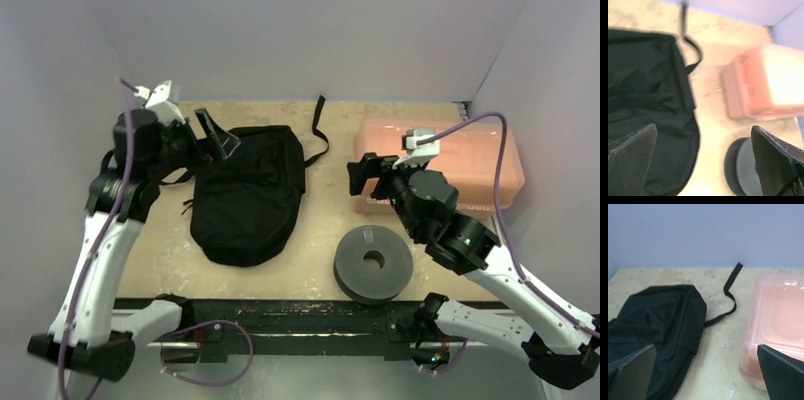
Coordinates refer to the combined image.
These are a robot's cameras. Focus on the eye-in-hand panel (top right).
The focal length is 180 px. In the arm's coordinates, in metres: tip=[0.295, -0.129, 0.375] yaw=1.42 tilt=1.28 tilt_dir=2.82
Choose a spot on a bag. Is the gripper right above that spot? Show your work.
Bag: pixel (614, 94)
Spot straight below the gripper: (635, 156)
Offset right in the picture ≈ -0.074 m
Offset up in the picture ≈ 0.112 m
Picture right, in the arm's axes = (cos(yaw), sin(yaw)) = (cos(1.42), sin(1.42)) = (0.150, 0.989)
Picture up, in the arm's axes = (-sin(yaw), cos(yaw)) = (-0.989, 0.150)
Move = offset right × picture right + offset up × picture up = -0.074 × (0.150, 0.989) + 0.112 × (-0.989, 0.150) = (-0.122, -0.056) m
New position = tip + move = (0.295, -0.129) + (-0.122, -0.056) = (0.173, -0.185) m
Distance to move = √((-0.122)² + (-0.056)²) = 0.134 m
Lined up (within 0.02 m)? 0.134 ≥ 0.02, so no
